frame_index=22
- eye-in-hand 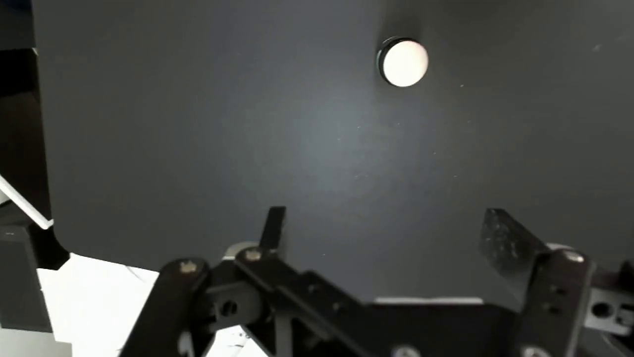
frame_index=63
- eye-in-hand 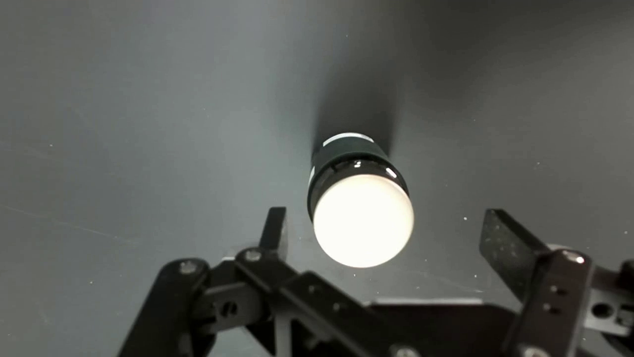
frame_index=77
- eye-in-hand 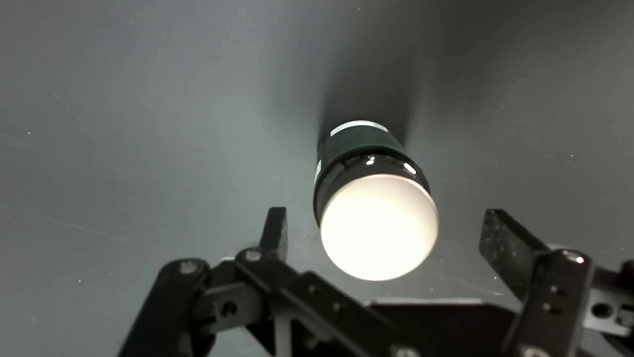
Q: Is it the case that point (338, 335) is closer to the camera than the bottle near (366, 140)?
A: yep
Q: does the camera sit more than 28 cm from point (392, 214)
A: nope
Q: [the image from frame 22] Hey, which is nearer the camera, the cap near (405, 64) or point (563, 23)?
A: Should be the cap near (405, 64).
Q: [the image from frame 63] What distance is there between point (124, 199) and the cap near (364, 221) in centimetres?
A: That's roughly 22.9 cm.
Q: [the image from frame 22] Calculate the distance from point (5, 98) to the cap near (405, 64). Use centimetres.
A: Around 157.1 cm.
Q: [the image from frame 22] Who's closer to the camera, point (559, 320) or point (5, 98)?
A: Point (559, 320) is nearer.
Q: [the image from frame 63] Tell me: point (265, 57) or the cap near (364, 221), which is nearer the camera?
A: It looks like the cap near (364, 221) is nearer.
